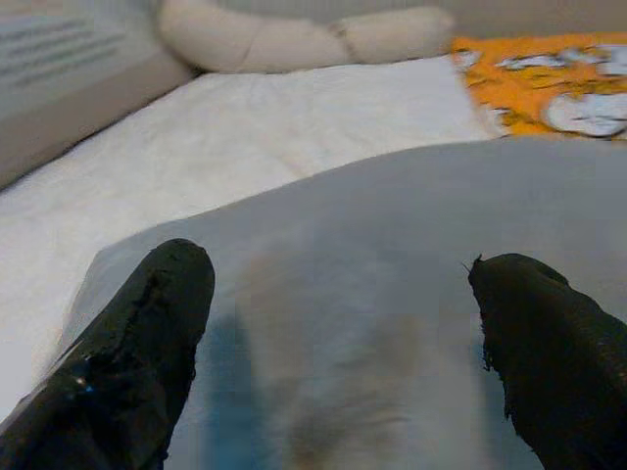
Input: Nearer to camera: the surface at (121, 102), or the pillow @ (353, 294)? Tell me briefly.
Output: The pillow @ (353, 294), by the look of it.
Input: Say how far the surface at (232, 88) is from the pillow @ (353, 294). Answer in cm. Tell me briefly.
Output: About 88.1cm.
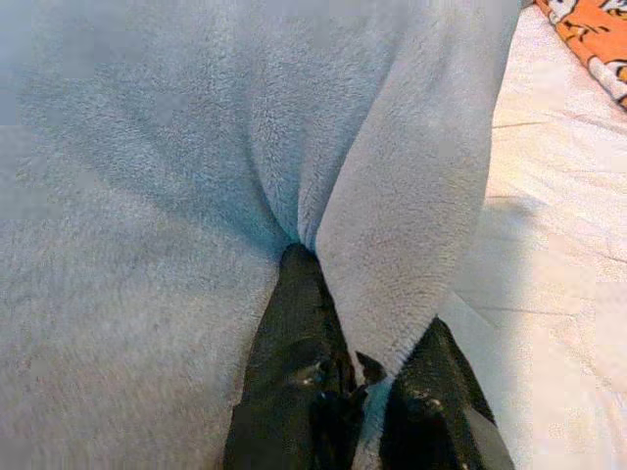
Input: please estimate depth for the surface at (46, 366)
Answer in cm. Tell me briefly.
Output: I'd say 6.7cm.
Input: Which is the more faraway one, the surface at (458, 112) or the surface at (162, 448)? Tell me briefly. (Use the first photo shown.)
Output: The surface at (458, 112) is the farther one.
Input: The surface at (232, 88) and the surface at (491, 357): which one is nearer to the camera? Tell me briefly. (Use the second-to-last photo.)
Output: The surface at (491, 357) is nearer.
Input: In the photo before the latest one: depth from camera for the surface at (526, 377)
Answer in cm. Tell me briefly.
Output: Roughly 7.9cm from the viewpoint.
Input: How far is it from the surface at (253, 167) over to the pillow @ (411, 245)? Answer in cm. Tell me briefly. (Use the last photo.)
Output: About 4.3cm.
